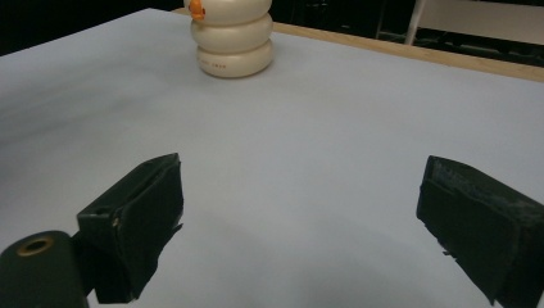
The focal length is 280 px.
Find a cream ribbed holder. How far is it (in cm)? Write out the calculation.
Pixel: (231, 25)
Edge pixels: (194, 38), (268, 38)
Size in pixels = 268 - 194 = 74 px
Real size ≈ 8.8 cm
Depth = focal length * real size / size in pixels = 280 * 8.8 / 74 = 33.3 cm
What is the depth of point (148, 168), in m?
0.078
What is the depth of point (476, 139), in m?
0.249
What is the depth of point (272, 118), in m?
0.284
